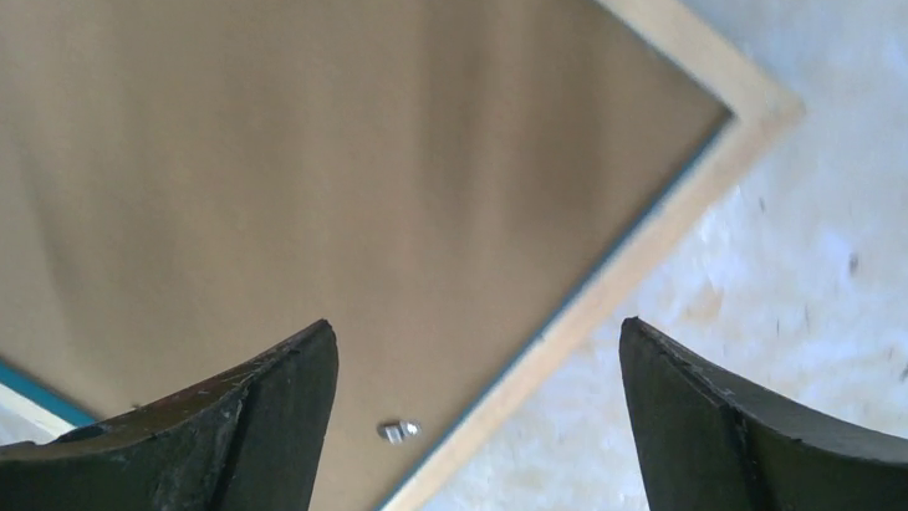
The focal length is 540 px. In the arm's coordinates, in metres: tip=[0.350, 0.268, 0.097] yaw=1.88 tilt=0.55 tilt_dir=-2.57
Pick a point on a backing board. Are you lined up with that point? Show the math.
Backing board: at (358, 138)
Spot straight below the gripper: (511, 240)
Gap right in the picture ≈ -0.061 m
Gap up in the picture ≈ 0.039 m
Picture right, in the arm's axes = (cos(yaw), sin(yaw)) = (cos(1.88), sin(1.88)) = (-0.304, 0.953)
Picture up, in the arm's axes = (-sin(yaw), cos(yaw)) = (-0.953, -0.304)
Move = gap right × picture right + gap up × picture up = -0.061 × (-0.304, 0.953) + 0.039 × (-0.953, -0.304) = (-0.019, -0.070) m
Goal = tip + move = (0.350, 0.268) + (-0.019, -0.070) = (0.331, 0.198) m
Distance to move = √((-0.019)² + (-0.070)²) = 0.073 m
Lined up (within 0.02 m)? 0.073 ≥ 0.02, so no
